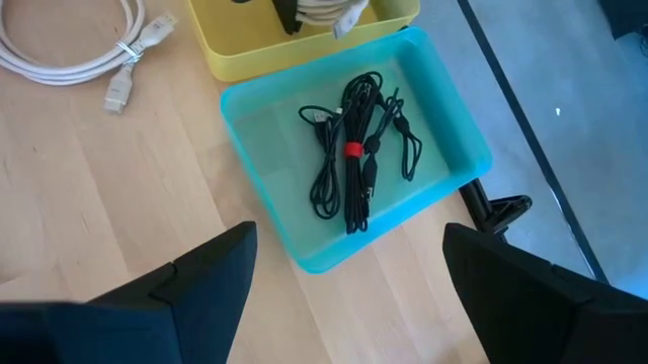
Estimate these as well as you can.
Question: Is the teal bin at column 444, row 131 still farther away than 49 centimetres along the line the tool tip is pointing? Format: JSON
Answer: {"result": false}

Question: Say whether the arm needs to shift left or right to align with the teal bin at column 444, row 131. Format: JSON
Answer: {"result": "right"}

